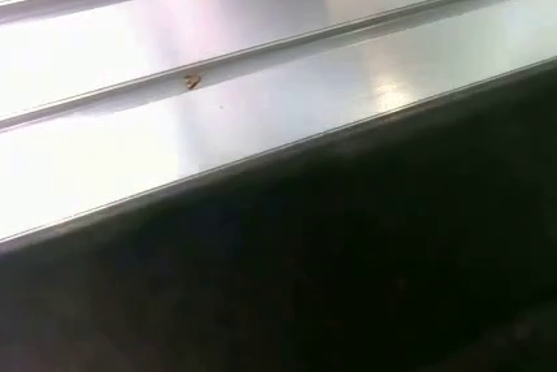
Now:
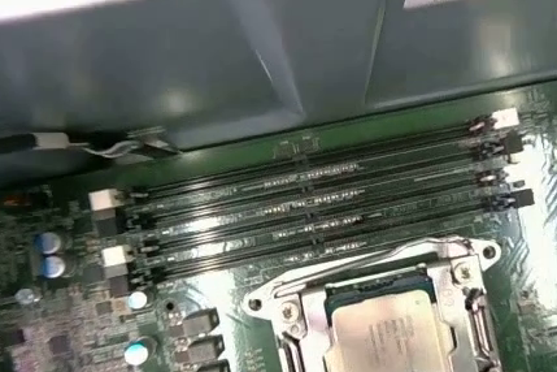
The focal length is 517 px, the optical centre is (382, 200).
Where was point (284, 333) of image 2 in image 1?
out of view
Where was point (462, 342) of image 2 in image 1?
out of view
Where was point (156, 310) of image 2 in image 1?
out of view
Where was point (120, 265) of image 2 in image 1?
out of view
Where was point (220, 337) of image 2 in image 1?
out of view
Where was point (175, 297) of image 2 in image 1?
out of view
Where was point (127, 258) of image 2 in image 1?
out of view
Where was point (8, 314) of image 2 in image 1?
out of view
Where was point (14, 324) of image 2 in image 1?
out of view
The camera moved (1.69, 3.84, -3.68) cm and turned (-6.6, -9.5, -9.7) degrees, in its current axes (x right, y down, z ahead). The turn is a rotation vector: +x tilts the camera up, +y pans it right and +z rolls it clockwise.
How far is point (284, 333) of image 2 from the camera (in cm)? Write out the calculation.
In image 1: out of view, so can't triangulate
Depth by eye ≈ 19.7 cm
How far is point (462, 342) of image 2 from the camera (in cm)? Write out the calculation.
In image 1: out of view, so can't triangulate
Depth by eye ≈ 19.9 cm
